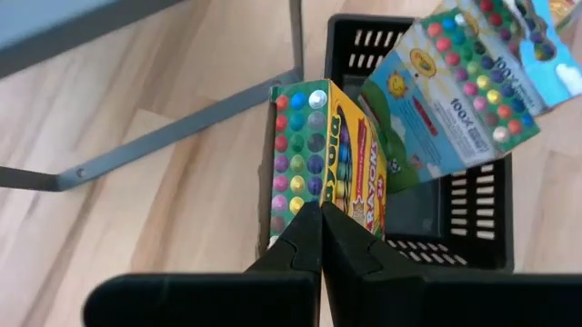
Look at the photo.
The basket at pixel (473, 218) — depth? No need to be exact. 189 mm
Compute the depth of pixel (68, 160) in camera coordinates. No need to be exact. 238 mm
Give the depth of pixel (486, 225) relative to the camera. No need to be exact. 186 mm
Is the distance from the camera to pixel (414, 230) smaller than the distance from the camera to pixel (336, 281)? No
i need the depth for pixel (337, 226)
No need to be exact. 83 mm
pixel (509, 23) vs pixel (432, 189), which is further away Pixel (432, 189)
Estimate the distance that separates pixel (509, 23) and the basket at pixel (473, 218). No need to be exact. 115 mm
Please compute the straight-line distance between pixel (432, 189) and pixel (336, 281). No need to be exact. 176 mm
